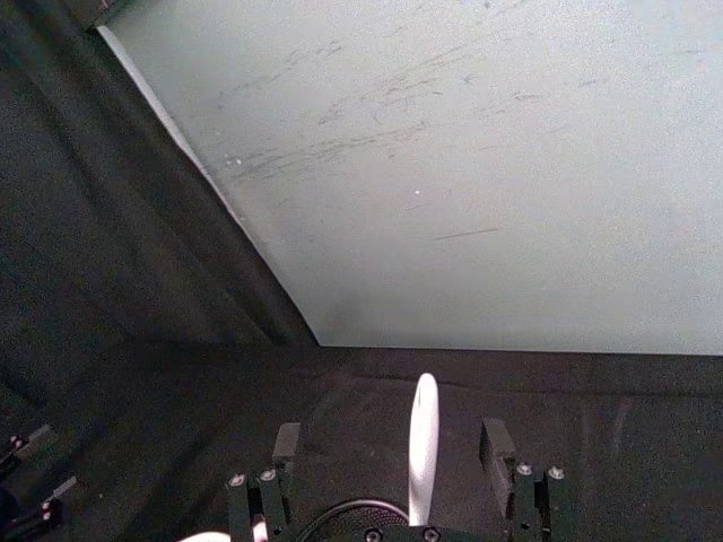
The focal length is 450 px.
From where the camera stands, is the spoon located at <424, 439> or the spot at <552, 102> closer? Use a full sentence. From the camera's viewpoint, the closer of the spoon located at <424, 439> and the spot at <552, 102> is the spoon located at <424, 439>.
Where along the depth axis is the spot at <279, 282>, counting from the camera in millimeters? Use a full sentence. Relative to the camera, the spot at <279, 282> sits at a depth of 1008 millimeters.
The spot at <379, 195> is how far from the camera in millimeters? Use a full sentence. The distance from the camera to the spot at <379, 195> is 749 millimeters.
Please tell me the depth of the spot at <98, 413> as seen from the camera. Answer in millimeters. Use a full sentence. The estimated depth of the spot at <98, 413> from the camera is 676 millimeters.
